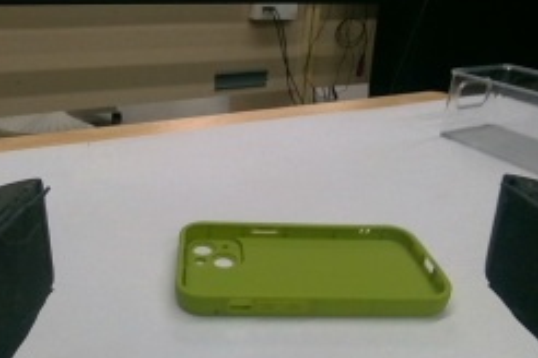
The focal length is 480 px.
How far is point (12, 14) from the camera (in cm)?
132.4
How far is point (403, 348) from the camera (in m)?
0.235
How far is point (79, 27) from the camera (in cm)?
141.5
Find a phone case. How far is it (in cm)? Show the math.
Pixel: (254, 269)
Edges: (178, 269), (440, 269)
Size in the image = 440 − 178 = 262 px
Real size ≈ 15.4 cm
Distance = focal length × real size ÷ size in the image = 480 × 15.4 ÷ 262 = 28.2 cm
